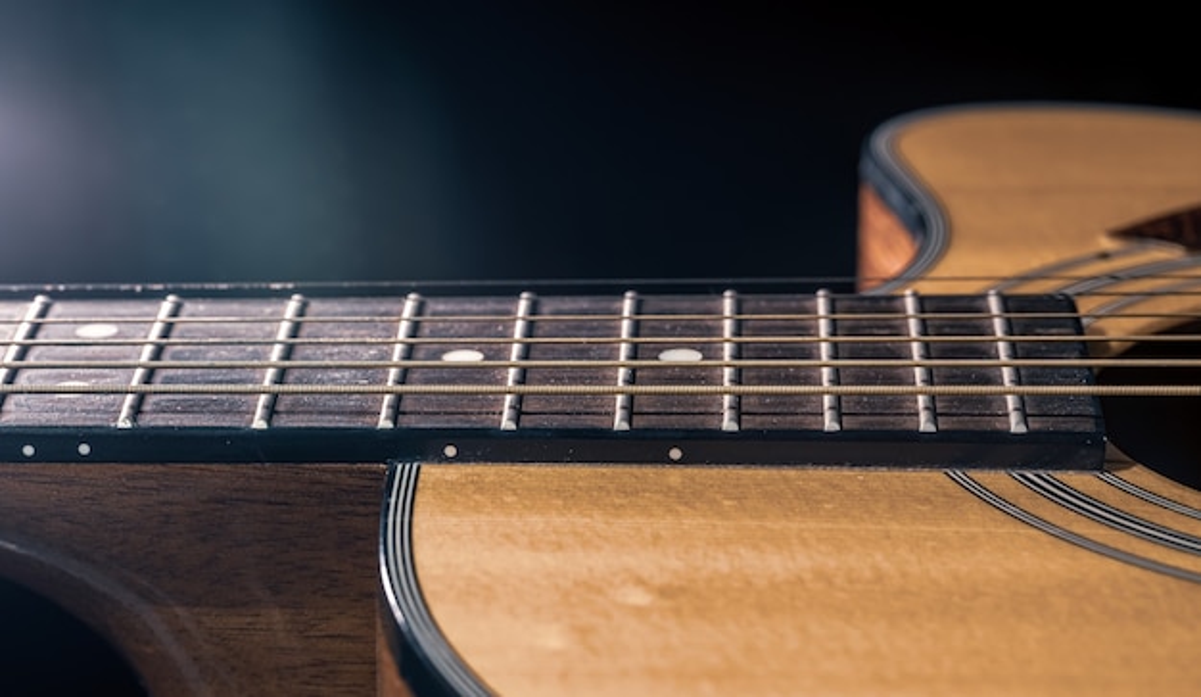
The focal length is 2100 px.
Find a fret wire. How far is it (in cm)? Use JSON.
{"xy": [919, 369], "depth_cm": 31.6}
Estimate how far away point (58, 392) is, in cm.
31.2
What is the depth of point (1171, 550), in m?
0.294
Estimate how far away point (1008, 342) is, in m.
0.321
